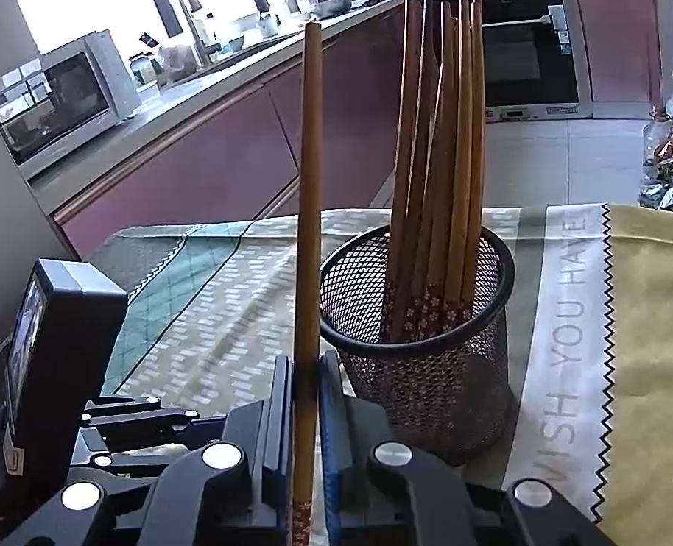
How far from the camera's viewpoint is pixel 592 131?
193.9 cm

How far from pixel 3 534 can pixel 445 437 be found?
0.195 m

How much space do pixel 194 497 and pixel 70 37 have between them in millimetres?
1727

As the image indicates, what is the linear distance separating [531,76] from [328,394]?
2.441 m

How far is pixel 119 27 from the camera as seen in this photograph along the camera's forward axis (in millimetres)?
1428

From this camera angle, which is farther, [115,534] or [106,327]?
[106,327]

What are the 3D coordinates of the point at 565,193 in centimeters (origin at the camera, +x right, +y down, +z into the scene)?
(91.3, -30.8, 161.7)

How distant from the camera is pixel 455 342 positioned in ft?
0.511

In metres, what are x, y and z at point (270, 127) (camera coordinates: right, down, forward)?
(-0.183, -0.412, 1.227)

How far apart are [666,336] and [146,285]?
0.467 m

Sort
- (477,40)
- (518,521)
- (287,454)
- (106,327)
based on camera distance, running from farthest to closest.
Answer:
(477,40) > (106,327) > (287,454) > (518,521)

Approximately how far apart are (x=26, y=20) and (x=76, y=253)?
36.56 inches

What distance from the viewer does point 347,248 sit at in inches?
8.72

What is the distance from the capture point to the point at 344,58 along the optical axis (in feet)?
5.271

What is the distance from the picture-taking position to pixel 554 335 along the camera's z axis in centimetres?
25.4

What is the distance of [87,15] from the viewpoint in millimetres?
1289

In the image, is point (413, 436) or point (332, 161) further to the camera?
point (332, 161)

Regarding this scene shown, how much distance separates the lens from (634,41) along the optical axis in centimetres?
165.2

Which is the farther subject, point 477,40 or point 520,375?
point 520,375

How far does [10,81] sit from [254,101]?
25.52 inches

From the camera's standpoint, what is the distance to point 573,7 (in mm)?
1689

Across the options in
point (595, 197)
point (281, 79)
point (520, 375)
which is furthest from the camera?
point (595, 197)

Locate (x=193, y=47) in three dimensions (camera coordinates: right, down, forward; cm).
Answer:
(-53.6, -86.3, 151.2)
